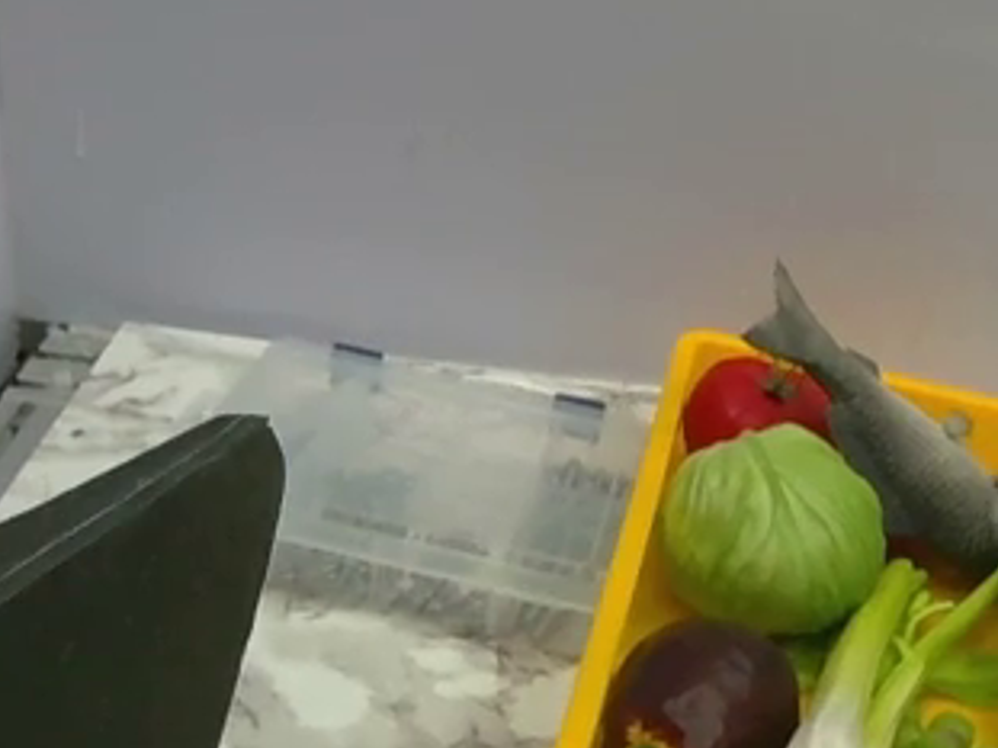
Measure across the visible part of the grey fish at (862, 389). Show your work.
True span ≈ 17.9 cm
Endpoints: (775, 271), (991, 566)
Span in the image = √((991 − 775)² + (566 − 271)²) = 366 px
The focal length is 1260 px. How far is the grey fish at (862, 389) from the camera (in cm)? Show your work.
Depth = focal length × true span / span in the image = 1260 × 17.9 / 366 = 61.6 cm
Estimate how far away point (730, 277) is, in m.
0.726
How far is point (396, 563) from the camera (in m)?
0.542
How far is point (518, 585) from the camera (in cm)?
53.8
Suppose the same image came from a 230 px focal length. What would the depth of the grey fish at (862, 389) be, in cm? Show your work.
Depth = focal length × true span / span in the image = 230 × 17.9 / 366 = 11.2 cm
